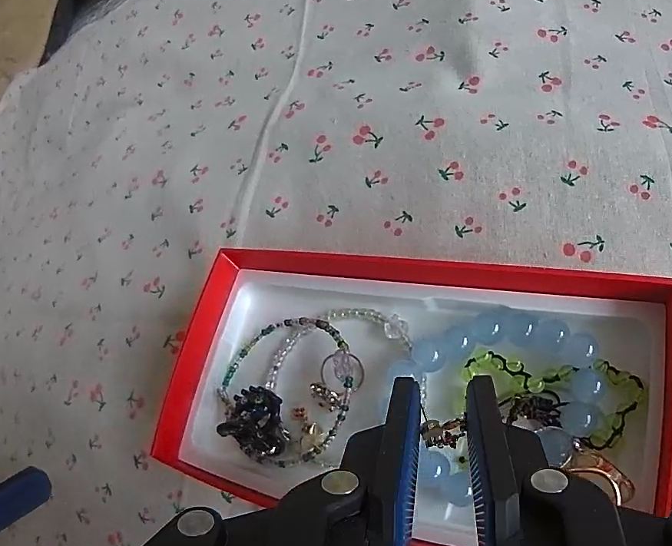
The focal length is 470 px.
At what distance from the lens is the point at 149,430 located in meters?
0.227

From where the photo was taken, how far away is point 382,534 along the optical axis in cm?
6.9

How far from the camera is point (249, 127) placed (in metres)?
0.296

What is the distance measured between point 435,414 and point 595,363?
0.176 feet

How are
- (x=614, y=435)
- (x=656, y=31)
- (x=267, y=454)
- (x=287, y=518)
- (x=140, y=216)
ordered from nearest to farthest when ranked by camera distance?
1. (x=287, y=518)
2. (x=614, y=435)
3. (x=267, y=454)
4. (x=656, y=31)
5. (x=140, y=216)

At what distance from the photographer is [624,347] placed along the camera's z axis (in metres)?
0.126

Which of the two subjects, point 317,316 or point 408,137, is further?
point 408,137

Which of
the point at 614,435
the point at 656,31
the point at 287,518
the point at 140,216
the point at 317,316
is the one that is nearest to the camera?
the point at 287,518

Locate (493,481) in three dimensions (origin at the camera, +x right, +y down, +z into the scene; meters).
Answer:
(0.026, 0.037, 0.074)

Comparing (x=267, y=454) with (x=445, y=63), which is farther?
(x=445, y=63)

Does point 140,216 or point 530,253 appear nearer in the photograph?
point 530,253

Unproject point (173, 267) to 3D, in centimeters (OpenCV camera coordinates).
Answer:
(-9.7, -0.3, 26.9)

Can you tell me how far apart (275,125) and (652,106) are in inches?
8.68

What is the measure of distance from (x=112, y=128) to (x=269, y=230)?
240 mm

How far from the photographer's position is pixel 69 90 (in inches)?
17.60

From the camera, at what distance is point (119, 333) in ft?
0.873

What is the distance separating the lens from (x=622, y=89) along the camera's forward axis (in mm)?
209

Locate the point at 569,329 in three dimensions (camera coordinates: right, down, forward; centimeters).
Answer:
(7.2, 1.8, 13.4)

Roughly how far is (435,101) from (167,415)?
0.655ft

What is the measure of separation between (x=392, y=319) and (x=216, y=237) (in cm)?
13.6

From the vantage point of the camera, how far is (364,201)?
0.236 meters

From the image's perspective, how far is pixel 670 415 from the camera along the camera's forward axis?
0.101 metres

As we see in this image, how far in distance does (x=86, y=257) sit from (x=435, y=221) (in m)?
0.257
